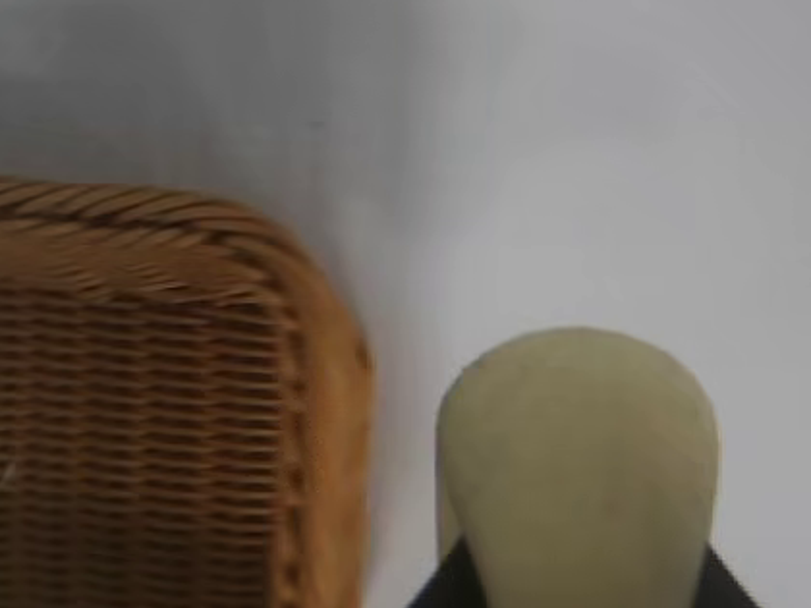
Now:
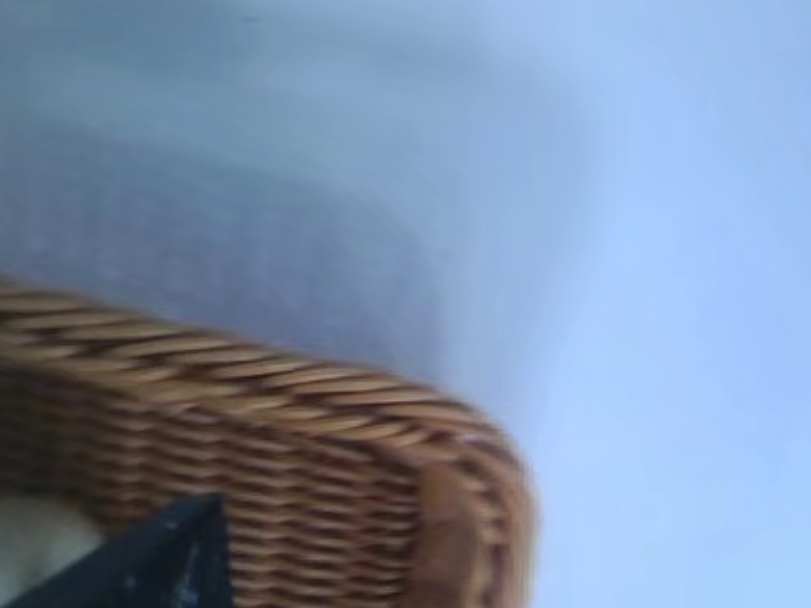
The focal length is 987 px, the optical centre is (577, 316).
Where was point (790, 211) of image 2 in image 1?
[659, 0]
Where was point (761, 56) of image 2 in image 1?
out of view
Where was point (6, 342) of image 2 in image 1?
out of view
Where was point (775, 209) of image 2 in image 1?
[643, 1]
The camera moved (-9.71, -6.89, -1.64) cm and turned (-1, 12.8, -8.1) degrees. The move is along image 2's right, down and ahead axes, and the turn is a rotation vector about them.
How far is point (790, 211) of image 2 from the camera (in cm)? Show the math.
Match in image 1: (659, 0)
Lens distortion: small
Without the rotation = (659, 0) rotated by (1, -12.8, 8.1) degrees = (484, -20)
Parallax in x = 484 - 790 = -306 px
Pixels from centre = 484 - 577 = -93 px
Depth = (focal length * move right - pixels from centre * move ahead) / parallax = (987 * (-9.71) - (-93) * (-1.64)) / (-306) = (-9583.77 - 152.52) / (-306) = -9736.29 / (-306) = 31.8 cm
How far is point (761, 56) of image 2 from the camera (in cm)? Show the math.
Match in image 1: out of view, so can't triangulate
Depth ≈ 31.7 cm
